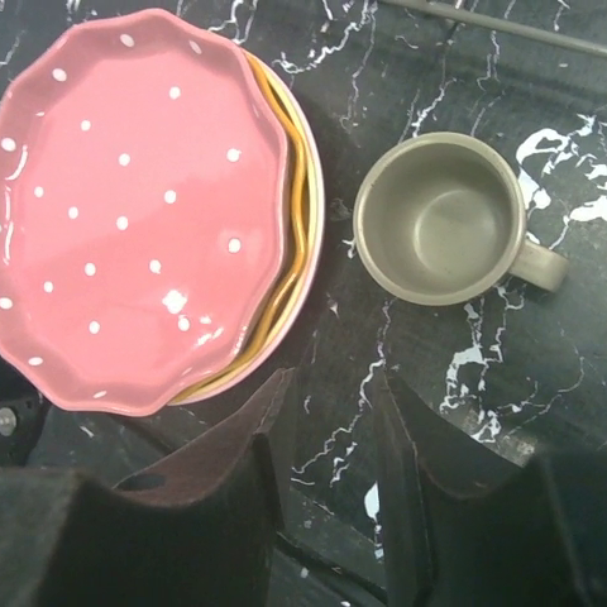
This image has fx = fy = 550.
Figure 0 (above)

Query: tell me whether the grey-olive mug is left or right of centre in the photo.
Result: right
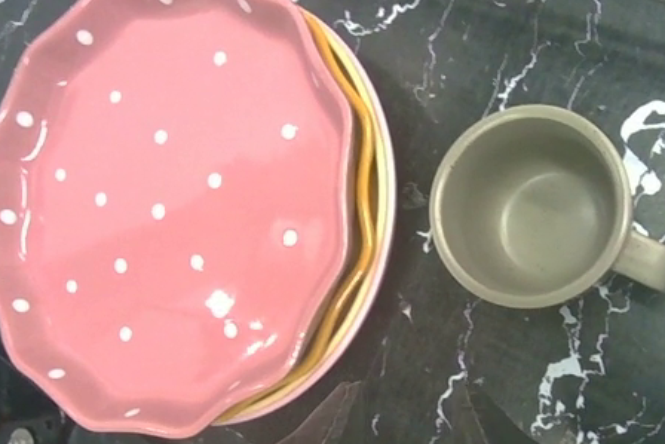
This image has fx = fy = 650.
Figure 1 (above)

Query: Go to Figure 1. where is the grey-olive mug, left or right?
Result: right
